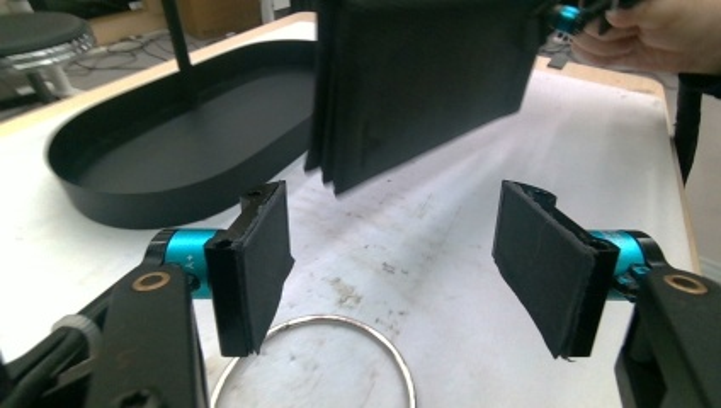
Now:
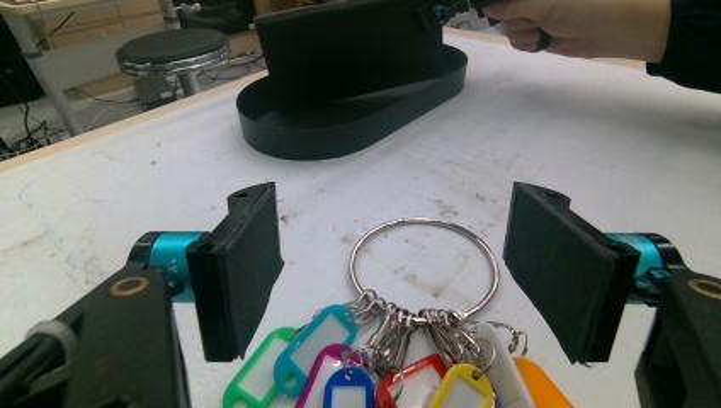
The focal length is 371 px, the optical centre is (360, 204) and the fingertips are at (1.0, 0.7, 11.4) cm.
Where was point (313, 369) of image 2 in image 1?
out of view
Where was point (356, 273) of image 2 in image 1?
out of view
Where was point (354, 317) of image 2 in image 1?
out of view
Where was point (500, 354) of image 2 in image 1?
out of view
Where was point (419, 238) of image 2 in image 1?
[310, 351]
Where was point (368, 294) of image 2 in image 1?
out of view
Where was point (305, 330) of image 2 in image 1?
out of view
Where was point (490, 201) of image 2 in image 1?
[401, 273]
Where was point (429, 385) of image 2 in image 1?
out of view
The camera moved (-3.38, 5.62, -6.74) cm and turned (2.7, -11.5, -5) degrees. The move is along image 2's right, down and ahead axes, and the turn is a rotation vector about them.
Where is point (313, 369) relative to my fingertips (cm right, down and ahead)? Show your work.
In image 1: out of view, so can't triangulate
Estimated depth ≈ 16.7 cm
Right of the camera = (x - centre x) · depth / focal length = (313 - 360) · 16.7 / 371 = -2.1 cm
Down from the camera = (y - centre y) · depth / focal length = (369 - 204) · 16.7 / 371 = 7.4 cm
From the fingertips = (right, down, depth) - fingertips = (-2.1, 7.4, 16.7) - (1.0, 0.7, 11.4) = (-3.1, 6.7, 5.3) cm
Between the fingers? no
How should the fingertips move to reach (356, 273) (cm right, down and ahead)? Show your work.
In image 1: out of view, so can't triangulate
Estimated depth ≈ 22.3 cm
Right of the camera = (x - centre x) · depth / focal length = (356 - 360) · 22.3 / 371 = -0.2 cm
Down from the camera = (y - centre y) · depth / focal length = (273 - 204) · 22.3 / 371 = 4.1 cm
From the fingertips = (right, down, depth) - fingertips = (-0.2, 4.1, 22.3) - (1.0, 0.7, 11.4) = (-1.2, 3.4, 10.9) cm
Between the fingers? no
